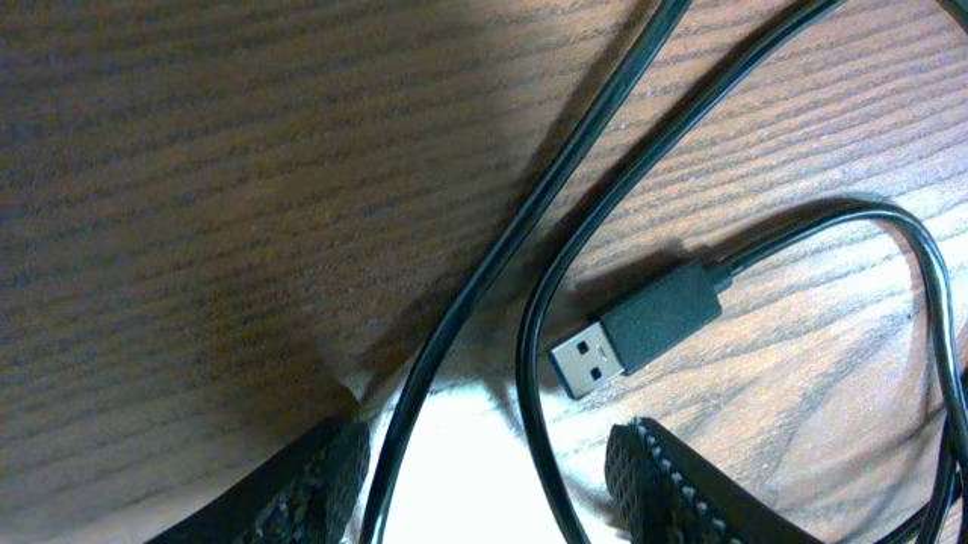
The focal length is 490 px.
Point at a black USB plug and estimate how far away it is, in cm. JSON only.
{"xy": [643, 324], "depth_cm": 10.5}
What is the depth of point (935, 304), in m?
0.14
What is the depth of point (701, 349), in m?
0.12
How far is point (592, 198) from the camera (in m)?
0.10
